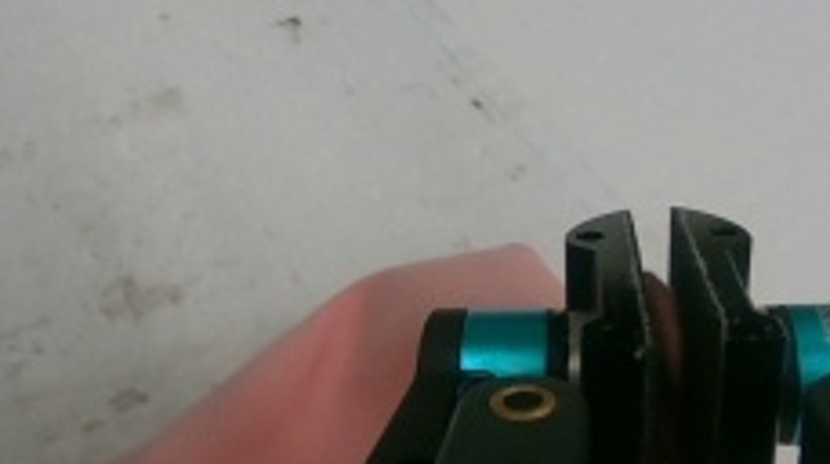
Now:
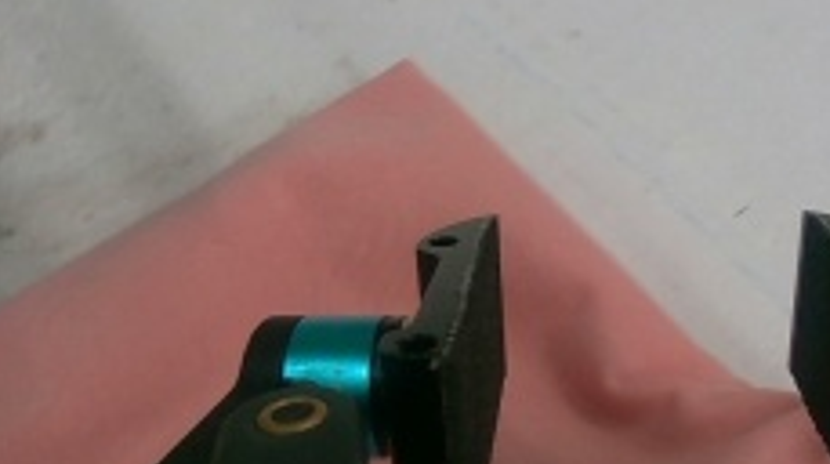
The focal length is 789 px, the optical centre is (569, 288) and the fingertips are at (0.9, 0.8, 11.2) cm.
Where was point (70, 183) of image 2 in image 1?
[202, 349]
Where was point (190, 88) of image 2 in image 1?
[319, 260]
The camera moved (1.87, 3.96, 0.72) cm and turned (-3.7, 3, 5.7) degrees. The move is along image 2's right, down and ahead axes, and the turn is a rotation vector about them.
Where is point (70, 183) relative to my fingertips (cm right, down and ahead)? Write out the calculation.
Match in image 1: (202, 349)
Lens distortion: small
Without the rotation = (202, 349) rotated by (3.7, -3, -5.7) degrees = (158, 338)
Disparity in y = 338 - 183 = 155 px
Pixels from centre = 338 - 288 = 50 px
Depth = (focal length × move down - pixels from centre × move ahead) / disparity = (789 × 3.96 - 50 × 0.72) / 155 = (3124.44 - 36) / 155 = 3088.44 / 155 = 19.9 cm
Right of the camera = (x - centre x) × depth / focal length = (70 - 569) × 19.9 / 789 = -12.6 cm
Down from the camera = (y - centre y) × depth / focal length = (183 - 288) × 19.9 / 789 = -2.6 cm
From the fingertips = (right, down, depth) - fingertips = (-12.6, -2.6, 19.9) - (0.9, 0.8, 11.2) = (-13.5, -3.4, 8.7) cm
Between the fingers? no
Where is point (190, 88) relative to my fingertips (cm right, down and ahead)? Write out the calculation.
Match in image 1: (319, 260)
Lens distortion: small
Without the rotation = (319, 260) rotated by (3.7, -3, -5.7) degrees = (268, 236)
Disparity in y = 236 - 88 = 148 px
Pixels from centre = 236 - 288 = -52 px
Depth = (focal length × move down - pixels from centre × move ahead) / disparity = (789 × 3.96 - (-52) × 0.72) / 148 = (3124.44 - (-37.44)) / 148 = 3161.88 / 148 = 21.4 cm
Right of the camera = (x - centre x) × depth / focal length = (190 - 569) × 21.4 / 789 = -10.3 cm
Down from the camera = (y - centre y) × depth / focal length = (88 - 288) × 21.4 / 789 = -5.4 cm
From the fingertips = (right, down, depth) - fingertips = (-10.3, -5.4, 21.4) - (0.9, 0.8, 11.2) = (-11.2, -6.2, 10.2) cm
Between the fingers? no
